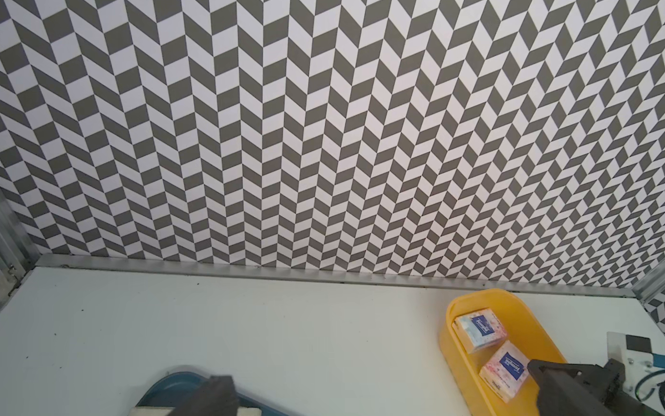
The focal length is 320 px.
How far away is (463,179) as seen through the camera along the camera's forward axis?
461 mm

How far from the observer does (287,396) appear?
0.438 meters

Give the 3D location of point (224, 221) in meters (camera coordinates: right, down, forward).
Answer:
(-0.155, 0.017, 0.487)

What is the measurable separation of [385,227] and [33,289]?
0.507 metres

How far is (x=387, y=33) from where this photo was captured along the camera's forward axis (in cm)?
32.4

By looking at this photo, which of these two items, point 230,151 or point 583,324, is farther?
point 583,324

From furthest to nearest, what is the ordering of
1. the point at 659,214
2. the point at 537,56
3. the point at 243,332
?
1. the point at 659,214
2. the point at 243,332
3. the point at 537,56

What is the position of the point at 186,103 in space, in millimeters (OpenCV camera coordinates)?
(-163, -111, 372)

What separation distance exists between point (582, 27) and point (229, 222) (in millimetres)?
505

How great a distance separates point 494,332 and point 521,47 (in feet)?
1.323

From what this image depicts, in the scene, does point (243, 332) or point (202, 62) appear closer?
point (202, 62)

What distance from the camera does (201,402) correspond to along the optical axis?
87 millimetres

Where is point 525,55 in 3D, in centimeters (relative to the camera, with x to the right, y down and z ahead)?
(22.4, -16.6, 34.4)

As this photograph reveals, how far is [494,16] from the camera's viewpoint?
12.37 inches

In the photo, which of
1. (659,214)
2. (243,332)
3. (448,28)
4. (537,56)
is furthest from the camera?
(659,214)

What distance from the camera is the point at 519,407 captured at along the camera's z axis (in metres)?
0.466

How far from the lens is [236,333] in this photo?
0.486m

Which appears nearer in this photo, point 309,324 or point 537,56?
point 537,56

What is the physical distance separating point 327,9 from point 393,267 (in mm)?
412

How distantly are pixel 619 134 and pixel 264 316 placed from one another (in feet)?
1.919

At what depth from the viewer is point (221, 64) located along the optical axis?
34.3 cm

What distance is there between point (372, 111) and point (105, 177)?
0.350 m

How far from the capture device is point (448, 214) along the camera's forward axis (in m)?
0.508
